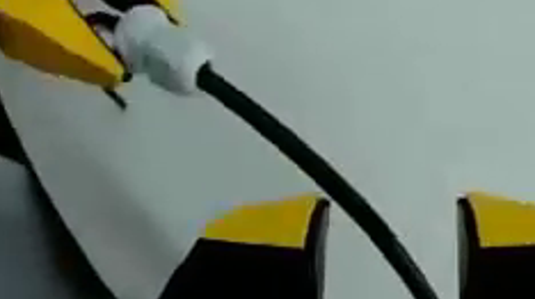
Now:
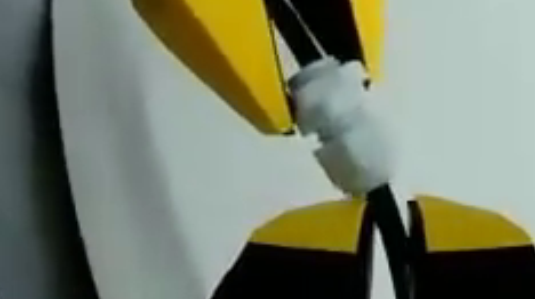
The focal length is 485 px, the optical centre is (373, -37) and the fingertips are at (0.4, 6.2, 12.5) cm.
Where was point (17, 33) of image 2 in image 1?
[14, 201]
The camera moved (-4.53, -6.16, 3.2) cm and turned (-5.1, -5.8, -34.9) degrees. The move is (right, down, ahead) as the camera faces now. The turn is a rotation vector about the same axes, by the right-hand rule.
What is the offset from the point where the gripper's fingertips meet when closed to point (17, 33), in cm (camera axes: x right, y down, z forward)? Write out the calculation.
In image 1: (14, 201)
Lens distortion: too large to triangulate
Depth by eye ≈ 24.4 cm
Right of the camera ≈ -22.6 cm
Down from the camera ≈ 4.4 cm
Offset = (right, down, depth) - fingertips = (-22.6, 4.4, 24.4) - (0.4, 6.2, 12.5) = (-23.0, -1.8, 11.9) cm
Would closing now pinch that exact spot? no
